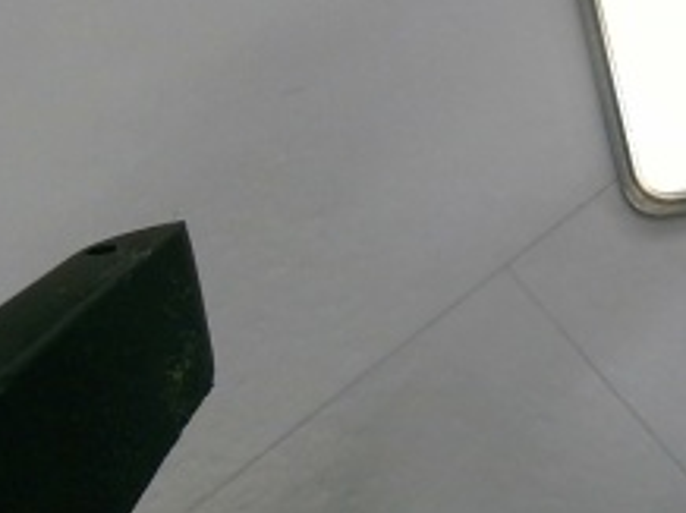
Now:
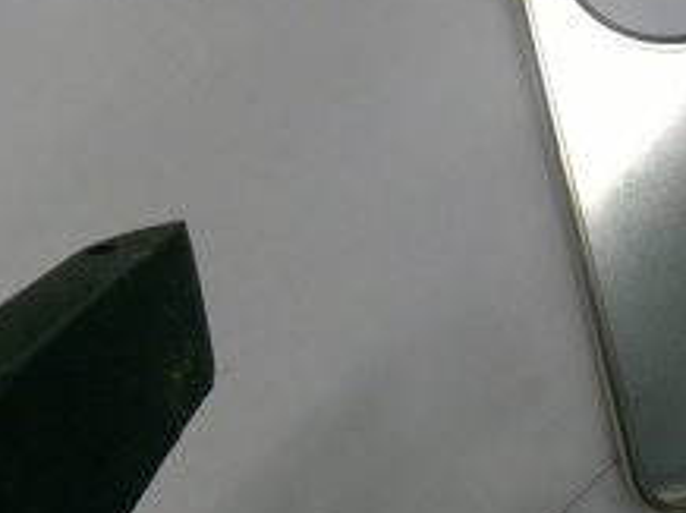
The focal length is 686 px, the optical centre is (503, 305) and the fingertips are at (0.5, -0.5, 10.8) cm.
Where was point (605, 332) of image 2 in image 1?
[612, 72]
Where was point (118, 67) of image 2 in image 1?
out of view
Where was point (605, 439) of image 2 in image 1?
[608, 160]
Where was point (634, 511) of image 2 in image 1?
[629, 218]
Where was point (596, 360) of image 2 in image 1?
[602, 99]
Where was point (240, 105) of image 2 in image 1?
out of view
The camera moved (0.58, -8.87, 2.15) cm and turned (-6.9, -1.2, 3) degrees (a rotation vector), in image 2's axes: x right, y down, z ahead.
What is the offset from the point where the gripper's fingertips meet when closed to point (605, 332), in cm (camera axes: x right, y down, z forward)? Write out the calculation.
In image 1: (612, 72)
Lens distortion: small
With the camera's turn undone = (612, 72) rotated by (6.9, 1.2, -3) degrees = (617, -32)
Shift in y = -32 − 332 = -364 px
Pixels from centre = -32 − 305 = -337 px
Depth = (focal length × move down − pixels from centre × move ahead) / shift = (686 × (-8.87) − (-337) × 2.15) / (-364) = (-6084.82 − (-724.55)) / (-364) = -5360.27 / (-364) = 14.7 cm
Right of the camera = (x − centre x) × depth / focal length = (605 − 503) × 14.7 / 686 = 2.2 cm
Down from the camera = (y − centre y) × depth / focal length = (332 − 305) × 14.7 / 686 = 0.6 cm
Offset = (right, down, depth) − fingertips = (2.2, 0.6, 14.7) − (0.5, -0.5, 10.8) = (1.7, 1.1, 3.9) cm
Is that point where the fingertips would close? no
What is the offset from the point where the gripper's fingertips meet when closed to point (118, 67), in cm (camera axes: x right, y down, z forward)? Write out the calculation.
In image 1: out of view, so can't triangulate
Depth by eye ≈ 16.0 cm
Right of the camera = (x − centre x) × depth / focal length = (118 − 503) × 16.0 / 686 = -9.0 cm
Down from the camera = (y − centre y) × depth / focal length = (67 − 305) × 16.0 / 686 = -5.6 cm
Offset = (right, down, depth) − fingertips = (-9.0, -5.6, 16.0) − (0.5, -0.5, 10.8) = (-9.5, -5.1, 5.2) cm
Is that point where the fingertips would close? no
